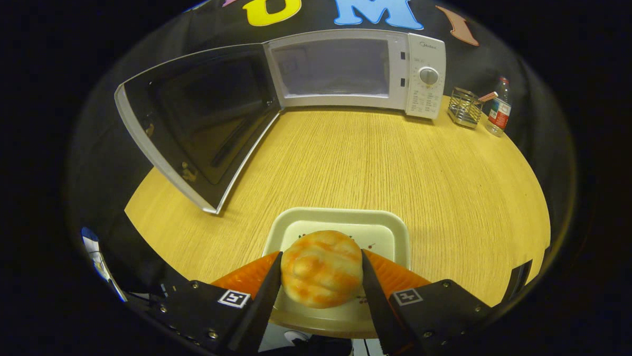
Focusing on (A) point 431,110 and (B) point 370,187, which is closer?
(B) point 370,187

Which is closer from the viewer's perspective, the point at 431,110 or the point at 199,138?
the point at 199,138

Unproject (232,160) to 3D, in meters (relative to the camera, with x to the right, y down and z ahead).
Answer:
(-0.116, -0.028, 0.220)

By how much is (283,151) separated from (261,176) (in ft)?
0.23

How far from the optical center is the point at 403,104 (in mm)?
297

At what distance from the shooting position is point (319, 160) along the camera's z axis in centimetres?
26.5

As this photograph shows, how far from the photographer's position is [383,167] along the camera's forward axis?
0.23m

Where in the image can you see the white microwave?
[348,71]

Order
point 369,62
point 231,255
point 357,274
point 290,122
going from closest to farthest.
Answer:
point 357,274 < point 231,255 < point 369,62 < point 290,122

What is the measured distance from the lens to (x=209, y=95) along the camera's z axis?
0.17m

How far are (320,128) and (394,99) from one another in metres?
0.17

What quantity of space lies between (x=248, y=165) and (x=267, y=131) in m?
0.12

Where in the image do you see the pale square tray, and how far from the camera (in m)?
(396, 227), 0.157 m

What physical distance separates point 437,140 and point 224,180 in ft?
1.16

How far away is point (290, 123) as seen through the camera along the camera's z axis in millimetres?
371

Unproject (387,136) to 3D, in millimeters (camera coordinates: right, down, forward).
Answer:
(125, -87, 280)

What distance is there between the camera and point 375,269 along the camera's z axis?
0.10 meters

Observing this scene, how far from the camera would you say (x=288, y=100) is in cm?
36.9

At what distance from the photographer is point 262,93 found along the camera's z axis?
0.29 metres
